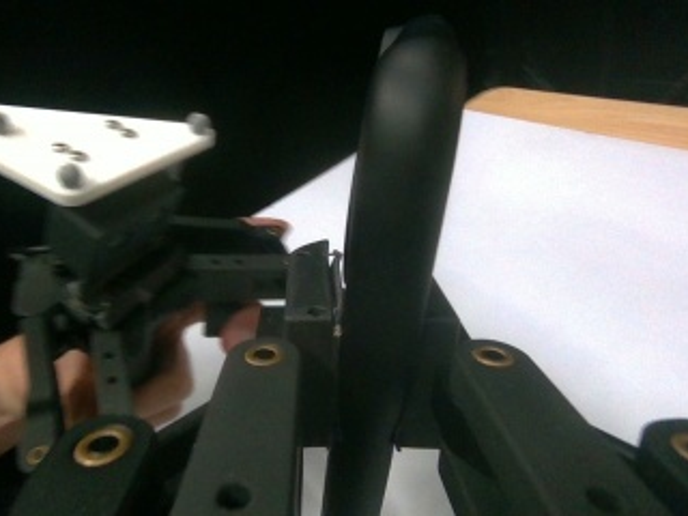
Q1. Relative to the camera, is pixel (611, 93) farther off than pixel (84, 190)? True or false?
A1. true

Q2. From where this photo was taken, how far away is pixel (222, 338)? Roughly is fine.
A2. 215 mm

Q3. Kindly provide the distance between pixel (222, 338) and pixel (611, 93). Roughly is fine.
A3. 1522 mm

Q4. From the camera, how far is pixel (278, 295)? Roughly is fine.
A4. 203 mm

